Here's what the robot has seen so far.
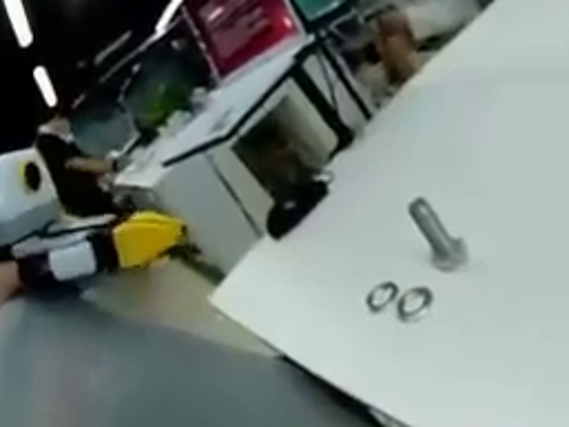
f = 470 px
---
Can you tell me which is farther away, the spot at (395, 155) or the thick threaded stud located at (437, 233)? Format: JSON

{"result": "spot at (395, 155)"}

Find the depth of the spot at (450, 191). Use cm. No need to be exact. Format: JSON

{"result_cm": 49}

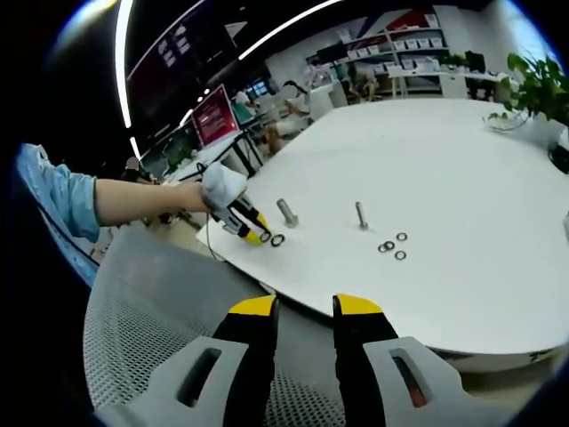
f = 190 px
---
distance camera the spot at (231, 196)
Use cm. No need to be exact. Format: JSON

{"result_cm": 32}

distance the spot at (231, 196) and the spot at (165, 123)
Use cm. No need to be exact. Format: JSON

{"result_cm": 530}

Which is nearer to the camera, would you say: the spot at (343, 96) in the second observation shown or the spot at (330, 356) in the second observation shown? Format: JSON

{"result": "spot at (330, 356) in the second observation shown"}

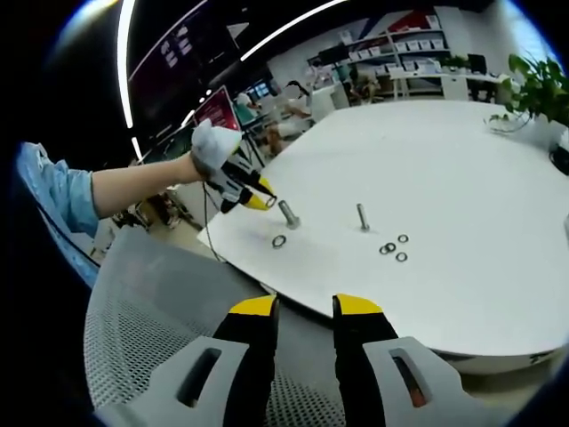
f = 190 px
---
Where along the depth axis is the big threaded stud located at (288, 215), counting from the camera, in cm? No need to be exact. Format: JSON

{"result_cm": 41}

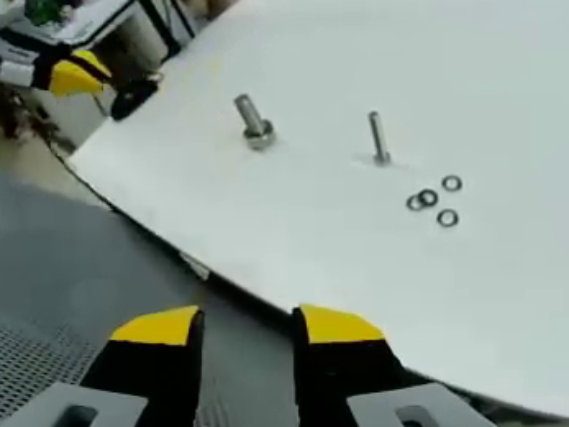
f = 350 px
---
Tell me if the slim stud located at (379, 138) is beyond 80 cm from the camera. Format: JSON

{"result": false}

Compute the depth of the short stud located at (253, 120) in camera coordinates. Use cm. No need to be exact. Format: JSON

{"result_cm": 38}

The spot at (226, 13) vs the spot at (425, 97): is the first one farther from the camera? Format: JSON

{"result": true}

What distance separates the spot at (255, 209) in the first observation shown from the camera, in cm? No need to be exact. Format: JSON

{"result_cm": 234}

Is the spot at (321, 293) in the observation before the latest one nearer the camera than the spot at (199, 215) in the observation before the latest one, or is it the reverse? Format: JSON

{"result": "spot at (321, 293) in the observation before the latest one"}

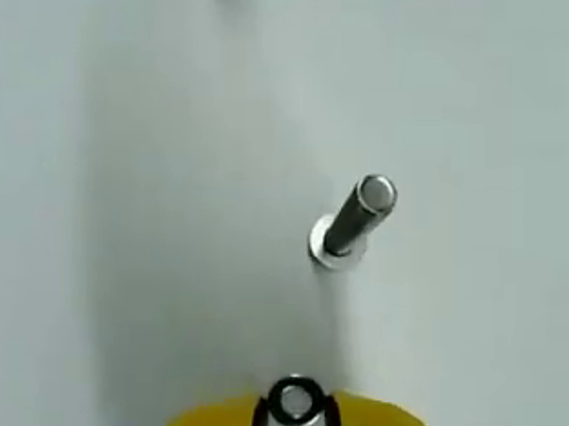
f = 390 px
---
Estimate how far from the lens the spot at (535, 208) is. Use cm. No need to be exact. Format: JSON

{"result_cm": 15}

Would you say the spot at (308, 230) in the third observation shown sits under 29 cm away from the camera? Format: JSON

{"result": false}

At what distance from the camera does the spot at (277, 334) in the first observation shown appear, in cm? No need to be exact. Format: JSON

{"result_cm": 50}

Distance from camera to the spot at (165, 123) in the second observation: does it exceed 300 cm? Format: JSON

{"result": true}

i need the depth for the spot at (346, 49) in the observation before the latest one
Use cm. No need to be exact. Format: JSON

{"result_cm": 48}

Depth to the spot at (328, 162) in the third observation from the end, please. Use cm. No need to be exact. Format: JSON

{"result_cm": 60}

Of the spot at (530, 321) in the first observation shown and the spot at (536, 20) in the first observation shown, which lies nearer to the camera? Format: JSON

{"result": "spot at (530, 321) in the first observation shown"}

